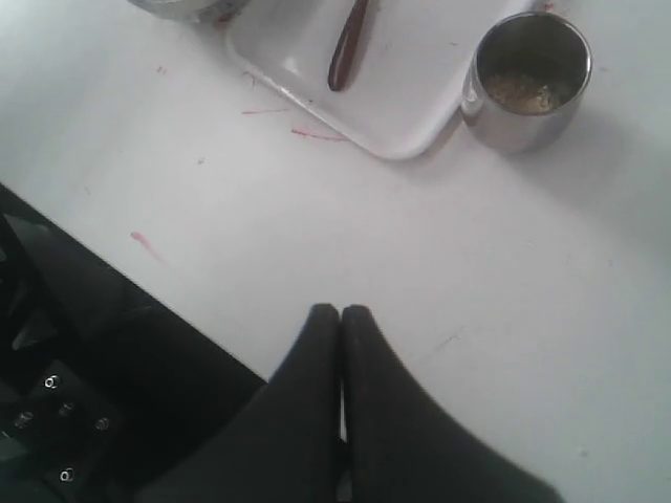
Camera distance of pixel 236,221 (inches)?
Roughly 15.8 in.

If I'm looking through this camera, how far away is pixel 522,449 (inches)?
Around 13.0 in.

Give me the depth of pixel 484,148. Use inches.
It's roughly 15.3 in from the lens.

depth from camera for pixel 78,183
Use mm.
Depth: 430 mm.

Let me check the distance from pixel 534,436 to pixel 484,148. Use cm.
About 20.1 cm.

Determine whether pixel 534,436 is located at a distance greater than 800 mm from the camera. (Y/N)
N.

